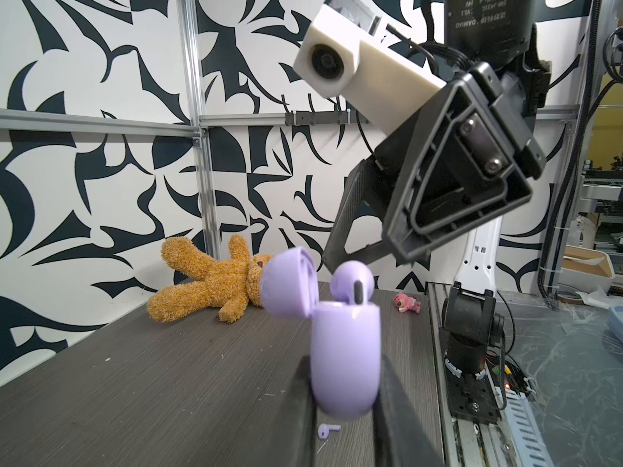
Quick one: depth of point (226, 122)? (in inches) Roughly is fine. 33
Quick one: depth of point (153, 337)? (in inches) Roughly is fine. 24
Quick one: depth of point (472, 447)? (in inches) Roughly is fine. 13
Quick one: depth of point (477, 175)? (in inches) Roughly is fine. 5
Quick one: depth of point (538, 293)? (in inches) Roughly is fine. 25
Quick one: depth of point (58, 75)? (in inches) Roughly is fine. 22
